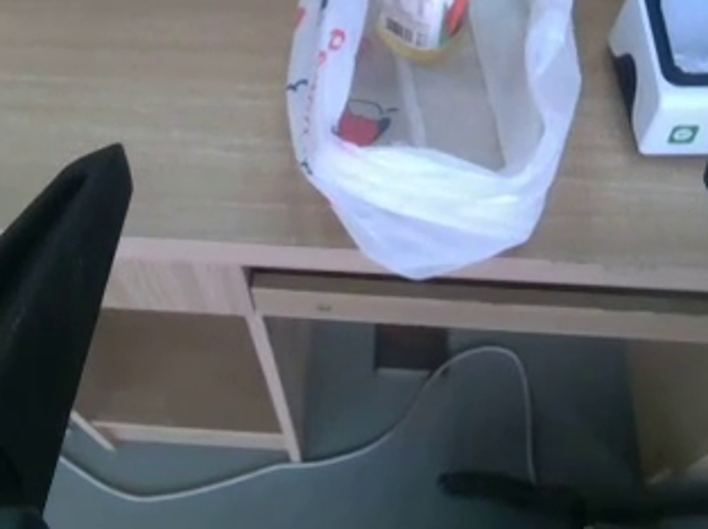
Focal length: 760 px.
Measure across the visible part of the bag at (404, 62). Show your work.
True span ≈ 18.2 cm
Edges: (291, 69), (576, 53)
Apparent span = √((576 - 291)² + (69 - 53)²) = 285 px
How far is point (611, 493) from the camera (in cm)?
101.8
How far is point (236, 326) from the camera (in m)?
1.052
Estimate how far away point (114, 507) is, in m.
1.028
